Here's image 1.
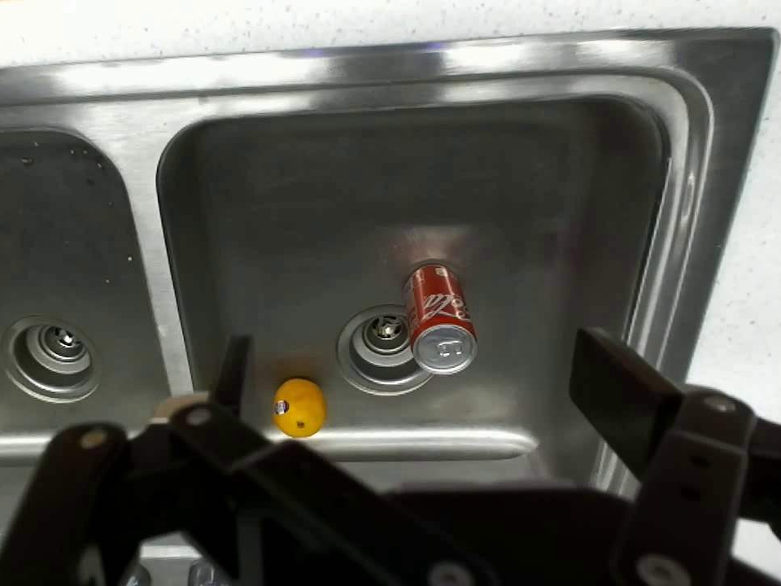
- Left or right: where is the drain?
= left
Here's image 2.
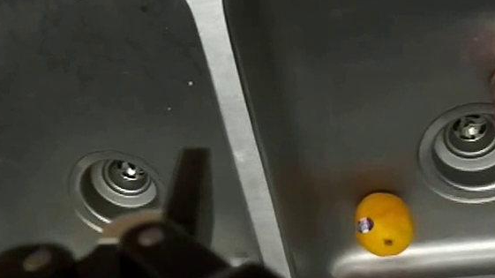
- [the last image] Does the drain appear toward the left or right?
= right
